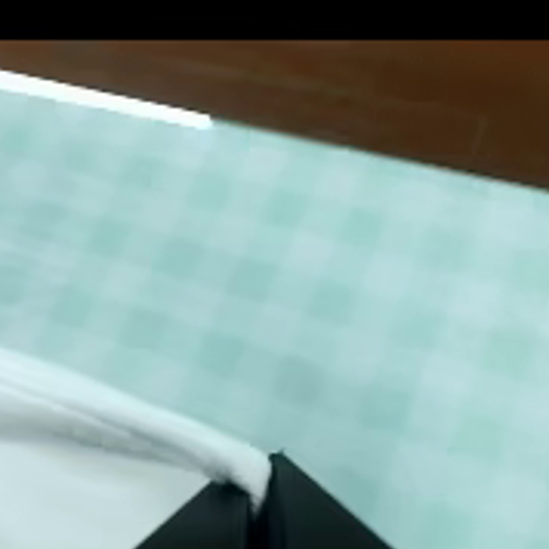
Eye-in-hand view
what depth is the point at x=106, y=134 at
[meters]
Approx. 0.511m

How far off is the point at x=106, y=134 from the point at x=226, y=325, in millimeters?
Approx. 173mm

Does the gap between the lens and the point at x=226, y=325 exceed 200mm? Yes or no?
Yes

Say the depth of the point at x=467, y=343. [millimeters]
Approx. 426mm

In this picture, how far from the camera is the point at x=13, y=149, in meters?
Approx. 0.516m

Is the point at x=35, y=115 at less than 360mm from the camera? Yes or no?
No

